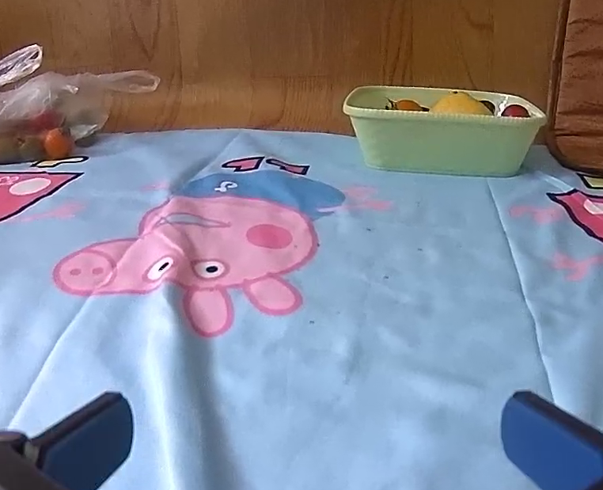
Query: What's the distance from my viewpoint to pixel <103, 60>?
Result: 0.68 m
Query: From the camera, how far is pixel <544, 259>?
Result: 0.33 m
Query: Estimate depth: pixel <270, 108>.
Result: 0.66 m
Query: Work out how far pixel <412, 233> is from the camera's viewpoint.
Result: 0.37 m
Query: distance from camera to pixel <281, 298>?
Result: 0.31 m
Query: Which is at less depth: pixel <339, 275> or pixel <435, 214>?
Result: Pixel <339, 275>
